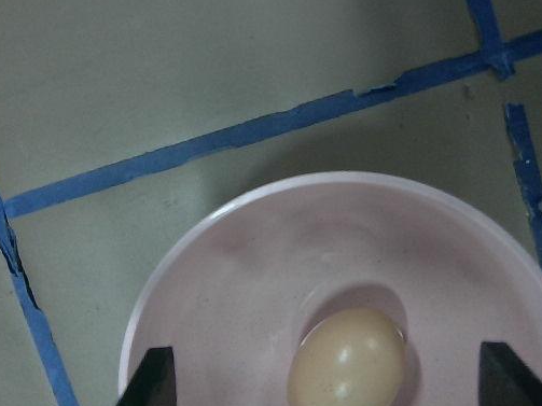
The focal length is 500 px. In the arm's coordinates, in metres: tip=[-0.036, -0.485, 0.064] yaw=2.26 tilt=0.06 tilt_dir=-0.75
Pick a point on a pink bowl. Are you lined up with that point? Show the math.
Pink bowl: at (308, 247)
Going straight down, the gripper lands at: (320, 291)
Gap right in the image ≈ -0.005 m
Gap up in the image ≈ 0.021 m
Image right, in the arm's axes = (cos(yaw), sin(yaw)) = (cos(2.26), sin(2.26)) = (-0.636, 0.772)
Image up, in the arm's axes = (-sin(yaw), cos(yaw)) = (-0.772, -0.636)
Move = gap right · image right + gap up · image up = -0.005 · (-0.636, 0.772) + 0.021 · (-0.772, -0.636) = (-0.013, -0.017) m
New position = tip + move = (-0.036, -0.485) + (-0.013, -0.017) = (-0.049, -0.502) m
Distance to move = √((-0.013)² + (-0.017)²) = 0.021 m
Lined up (within 0.02 m)? 0.021 ≥ 0.02, so no
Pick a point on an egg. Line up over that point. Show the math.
Egg: at (347, 368)
Going straight down, the gripper lands at: (320, 291)
Gap right in the image ≈ 0.010 m
Gap up in the image ≈ -0.021 m
Image right, in the arm's axes = (cos(yaw), sin(yaw)) = (cos(2.26), sin(2.26)) = (-0.636, 0.772)
Image up, in the arm's axes = (-sin(yaw), cos(yaw)) = (-0.772, -0.636)
Move = gap right · image right + gap up · image up = 0.010 · (-0.636, 0.772) + (-0.021) · (-0.772, -0.636) = (0.010, 0.021) m
New position = tip + move = (-0.036, -0.485) + (0.010, 0.021) = (-0.026, -0.464) m
Distance to move = √(0.010² + 0.021²) = 0.023 m
Already lined up (within 0.02 m)? 0.023 ≥ 0.02, so no
